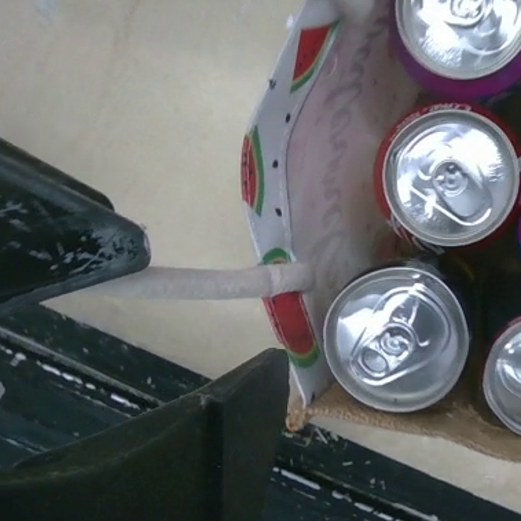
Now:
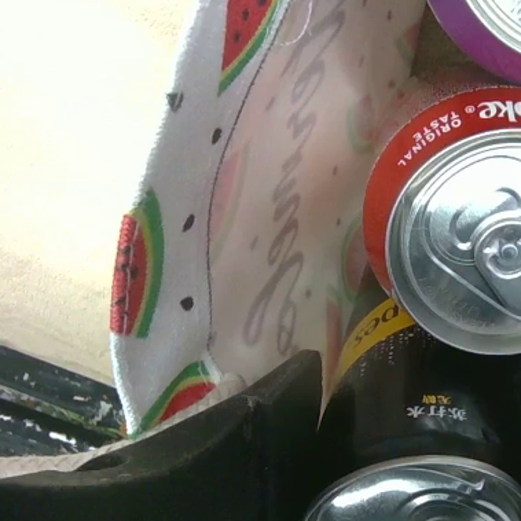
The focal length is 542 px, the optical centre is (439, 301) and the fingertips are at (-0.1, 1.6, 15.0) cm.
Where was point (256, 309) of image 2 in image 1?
[316, 250]
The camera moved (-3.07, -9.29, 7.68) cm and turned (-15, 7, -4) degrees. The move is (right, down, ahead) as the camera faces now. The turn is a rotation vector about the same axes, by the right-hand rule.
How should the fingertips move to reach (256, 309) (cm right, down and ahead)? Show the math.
Same point in image 1: (316, 250)
Lens distortion: small
With the camera's turn undone = (316, 250) rotated by (15, -7, 4) degrees = (243, 83)
Disparity in y = 83 - 309 = -226 px
Pixels from centre = 83 - 301 = -218 px
Depth = (focal length * move down - pixels from centre * move ahead) / disparity = (542 * (-9.29) - (-218) * 7.68) / (-226) = (-5035.18 - (-1674.24)) / (-226) = -3360.94 / (-226) = 14.9 cm
Right of the camera = (x - centre x) * depth / focal length = (256 - 439) * 14.9 / 542 = -5.0 cm
Down from the camera = (y - centre y) * depth / focal length = (309 - 301) * 14.9 / 542 = 0.2 cm
From the fingertips = (right, down, depth) - fingertips = (-5.0, 0.2, 14.9) - (-0.1, 1.6, 15.0) = (-4.9, -1.4, -0.1) cm
Would closing now pinch that exact spot? maybe
